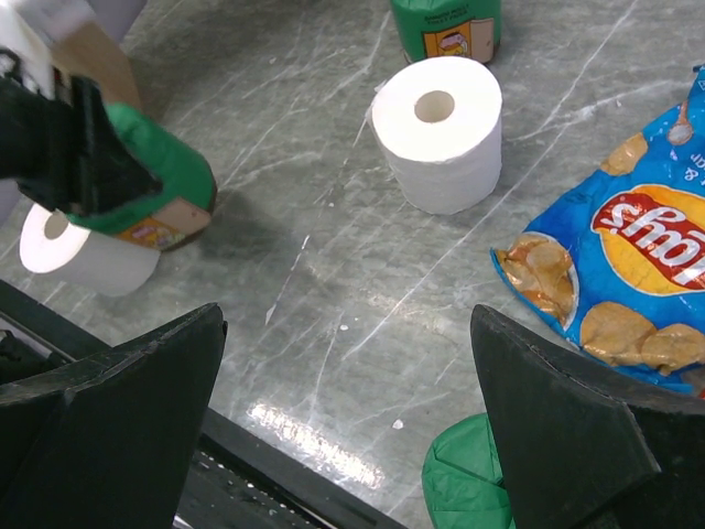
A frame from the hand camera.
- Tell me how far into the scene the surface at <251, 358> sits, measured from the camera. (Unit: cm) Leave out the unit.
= 46.1
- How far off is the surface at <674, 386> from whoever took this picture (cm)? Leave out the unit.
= 32.3
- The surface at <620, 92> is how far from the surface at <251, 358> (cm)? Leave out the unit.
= 47.2
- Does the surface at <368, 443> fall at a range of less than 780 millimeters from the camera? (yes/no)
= Yes
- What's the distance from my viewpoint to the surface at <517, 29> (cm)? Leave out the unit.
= 49.9
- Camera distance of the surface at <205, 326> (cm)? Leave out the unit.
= 13.2
